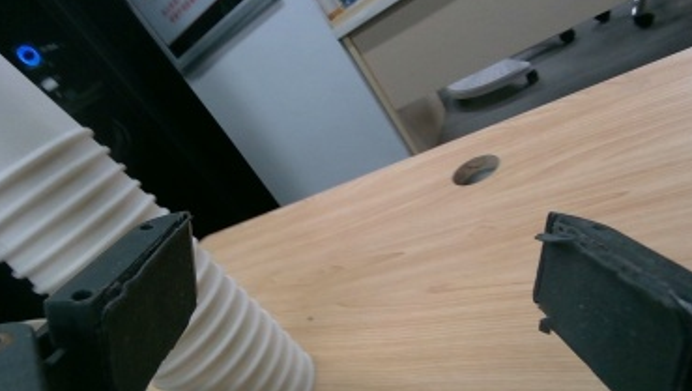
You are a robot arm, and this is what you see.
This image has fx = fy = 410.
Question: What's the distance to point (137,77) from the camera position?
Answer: 1.47 m

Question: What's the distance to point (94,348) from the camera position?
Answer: 0.06 m

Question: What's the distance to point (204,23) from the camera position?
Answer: 1.60 m

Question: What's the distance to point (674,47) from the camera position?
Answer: 1.42 m

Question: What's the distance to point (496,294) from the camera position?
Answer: 0.28 m

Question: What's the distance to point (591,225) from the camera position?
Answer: 0.08 m

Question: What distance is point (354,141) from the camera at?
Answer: 1.74 m

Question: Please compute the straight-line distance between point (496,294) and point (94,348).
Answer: 0.26 m

